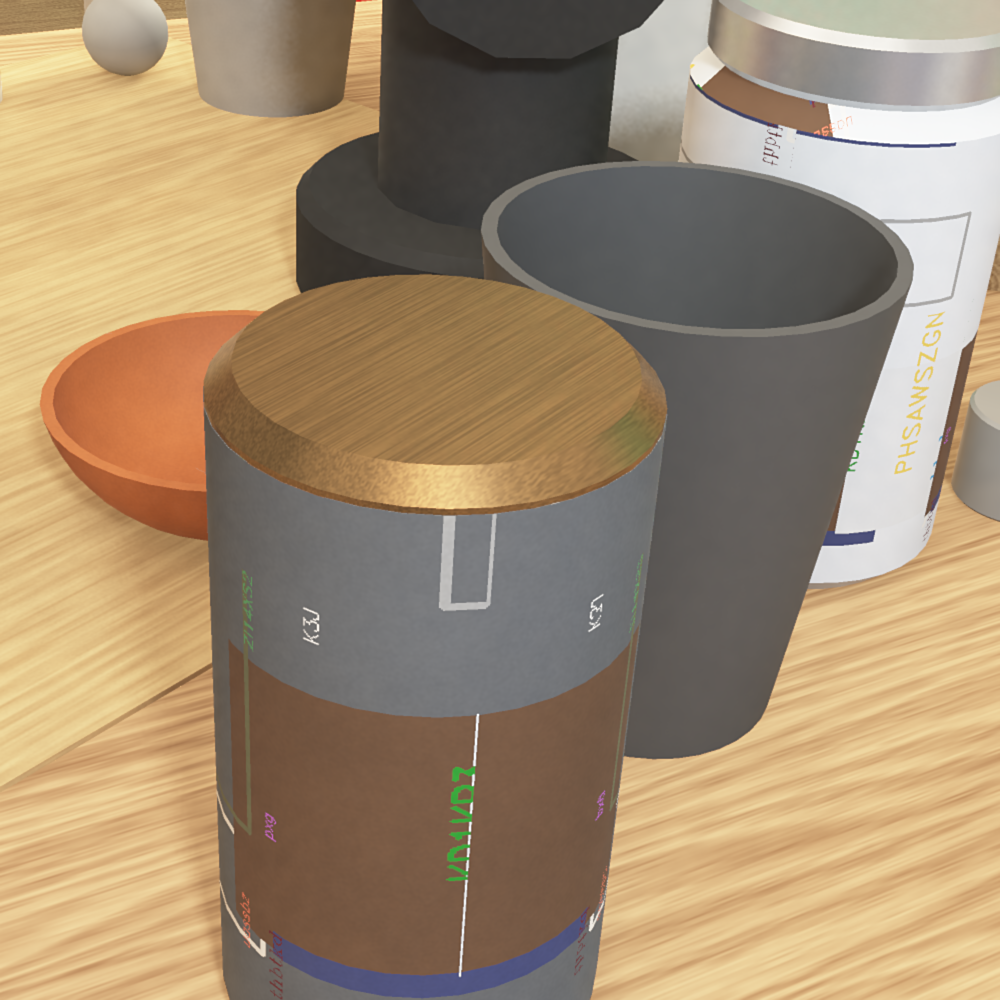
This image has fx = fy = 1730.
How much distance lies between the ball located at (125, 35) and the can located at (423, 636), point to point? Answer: Roughly 0.512 m in a straight line.
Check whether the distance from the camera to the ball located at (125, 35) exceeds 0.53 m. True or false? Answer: true
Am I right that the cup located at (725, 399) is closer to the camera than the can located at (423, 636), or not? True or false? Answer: false
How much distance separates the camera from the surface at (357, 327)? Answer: Depth: 0.252 m.
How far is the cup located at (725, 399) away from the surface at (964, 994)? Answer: I'd say 0.116 m.
